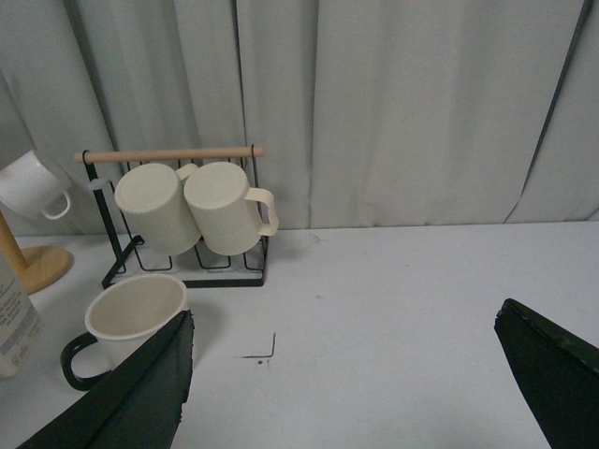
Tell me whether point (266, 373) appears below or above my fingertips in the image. Point (266, 373) appears below the fingertips in the image.
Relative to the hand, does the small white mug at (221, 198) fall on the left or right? left
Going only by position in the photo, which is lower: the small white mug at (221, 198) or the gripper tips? In the photo, the gripper tips appear lower than the small white mug at (221, 198).
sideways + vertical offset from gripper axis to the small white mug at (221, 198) Move the gripper 9.8 centimeters left and 11.3 centimeters down.
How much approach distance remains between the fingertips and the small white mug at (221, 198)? Roughly 30.8 centimeters ahead of the tips.
